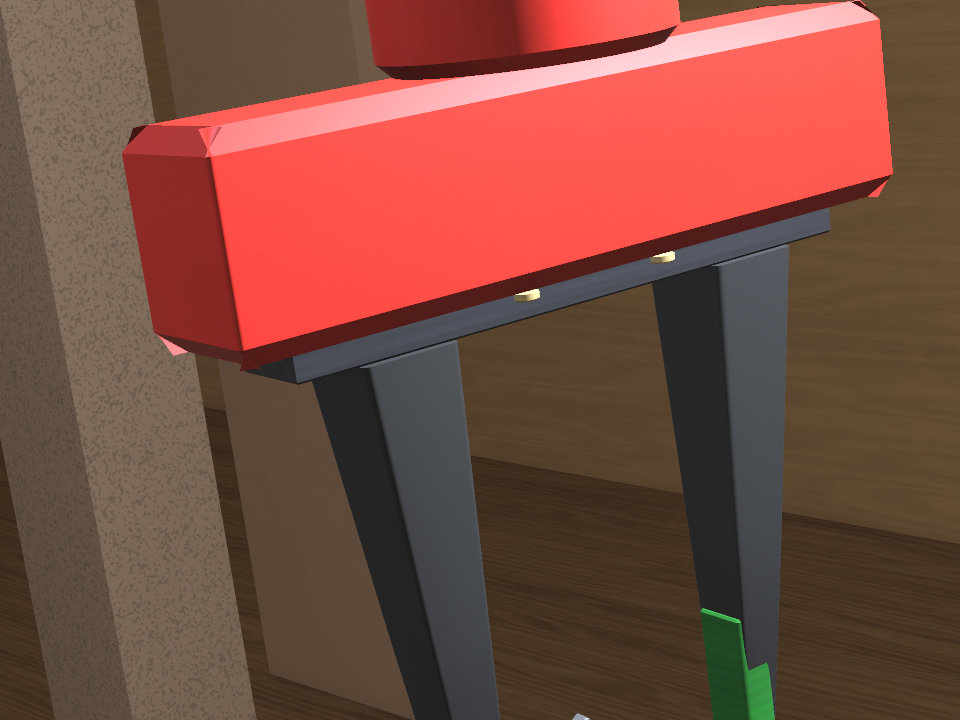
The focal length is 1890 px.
Input: Estimate the camera's range to the point at column 497, row 641. Reply in plain English.
Output: I'd estimate 2.981 metres.
Input: Estimate the camera's range to the point at column 787, row 258. Reply in plain English.
Output: I'd estimate 0.396 metres.
Input: Estimate the camera's range to the point at column 35, row 242. Reply in plain English.
Output: I'd estimate 1.792 metres.
Input: Estimate the camera's range to the point at column 739, row 107. Reply in plain English.
Output: I'd estimate 0.376 metres.
